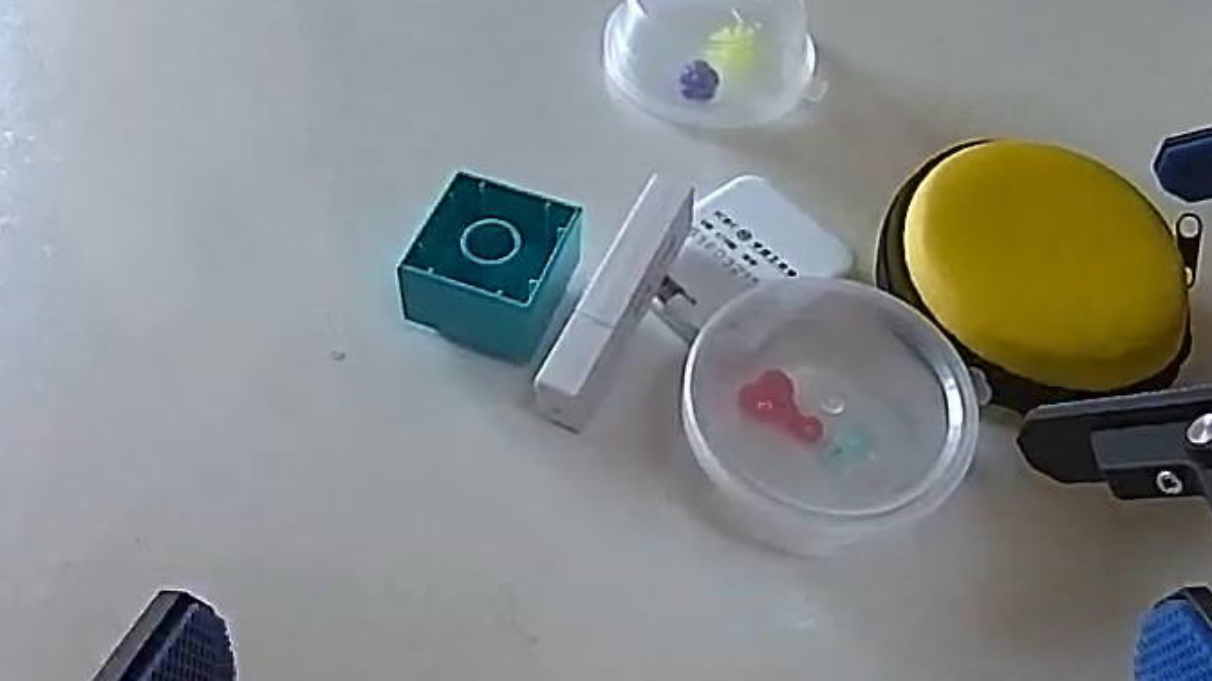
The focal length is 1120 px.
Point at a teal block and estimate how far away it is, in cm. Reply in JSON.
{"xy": [486, 273], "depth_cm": 23.7}
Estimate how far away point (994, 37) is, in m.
0.345
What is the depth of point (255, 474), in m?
0.223
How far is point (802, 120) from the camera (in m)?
0.309
